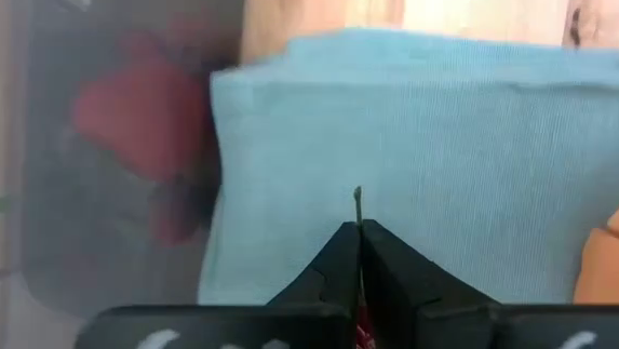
In three-dimensional space, how far apart are pixel (500, 177) and pixel (16, 18)? Roughly is fine.

232 mm.

In three-dimensional space, how far apart are pixel (519, 34) and pixel (29, 110)? Roughly is fine.

226 mm.

In three-dimensional space, how far apart are pixel (160, 203) and pixel (542, 295)? Roughly is fine.

149 mm.

Which one is deeper in the image, pixel (466, 242) or pixel (29, 110)?

Pixel (29, 110).

depth of pixel (519, 34)
Roughly is fine.

105 mm.

Which is closer: pixel (160, 203), pixel (500, 177)?

Pixel (500, 177).

I'd like to know which is nearer the camera: pixel (542, 295) or pixel (16, 18).

Pixel (542, 295).

